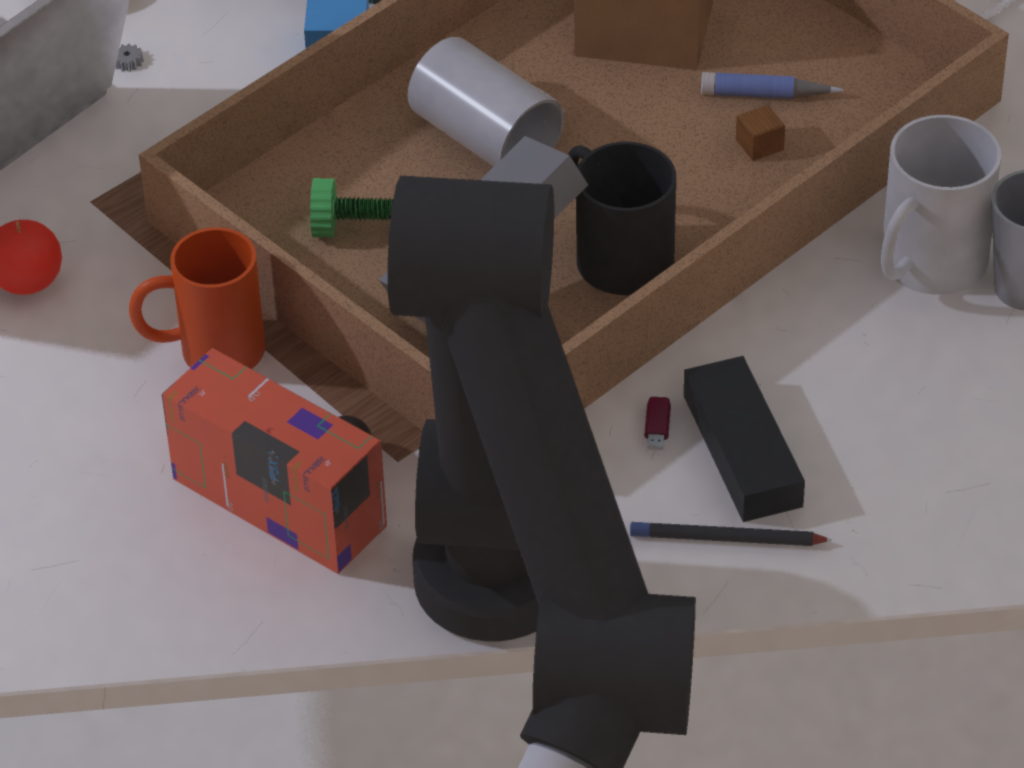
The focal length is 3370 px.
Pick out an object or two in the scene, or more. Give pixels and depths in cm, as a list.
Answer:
- mug (624,215): 261.8 cm

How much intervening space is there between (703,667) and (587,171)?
0.989 m

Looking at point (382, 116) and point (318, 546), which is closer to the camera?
point (318, 546)

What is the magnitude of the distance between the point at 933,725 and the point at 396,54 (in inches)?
40.33

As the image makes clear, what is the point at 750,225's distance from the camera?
2.638 m

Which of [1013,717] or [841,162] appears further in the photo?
[1013,717]

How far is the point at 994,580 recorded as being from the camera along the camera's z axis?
8.133 ft

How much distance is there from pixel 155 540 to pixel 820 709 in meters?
1.151

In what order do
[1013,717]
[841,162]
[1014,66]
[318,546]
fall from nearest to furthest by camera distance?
[318,546]
[841,162]
[1014,66]
[1013,717]

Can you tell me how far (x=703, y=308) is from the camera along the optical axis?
2654mm

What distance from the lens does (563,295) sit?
105.63 inches

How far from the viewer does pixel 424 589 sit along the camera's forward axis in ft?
8.014

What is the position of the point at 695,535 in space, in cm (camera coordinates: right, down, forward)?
(13.6, 11.2, 250.4)

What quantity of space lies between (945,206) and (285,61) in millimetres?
561

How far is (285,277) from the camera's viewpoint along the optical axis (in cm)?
262.3

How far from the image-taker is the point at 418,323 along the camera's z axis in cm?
266.5

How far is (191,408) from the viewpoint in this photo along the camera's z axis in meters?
2.480

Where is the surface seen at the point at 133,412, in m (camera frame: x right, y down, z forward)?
(-0.293, 0.022, 2.610)
